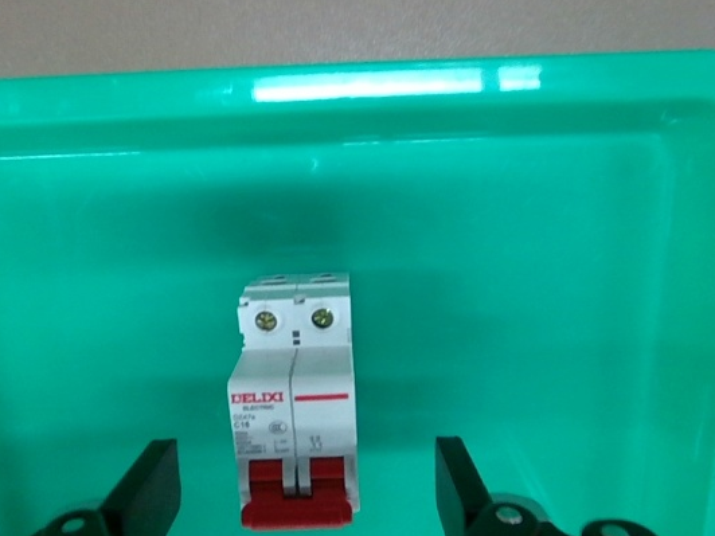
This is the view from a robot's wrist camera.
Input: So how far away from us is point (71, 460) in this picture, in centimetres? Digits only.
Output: 21.7
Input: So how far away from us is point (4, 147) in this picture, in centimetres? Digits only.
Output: 18.4
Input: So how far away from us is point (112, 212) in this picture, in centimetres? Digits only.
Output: 19.4
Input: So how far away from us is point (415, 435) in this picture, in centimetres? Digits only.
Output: 21.8
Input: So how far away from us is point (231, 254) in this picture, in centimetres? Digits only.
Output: 19.9
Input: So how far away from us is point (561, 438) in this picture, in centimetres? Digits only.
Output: 22.0
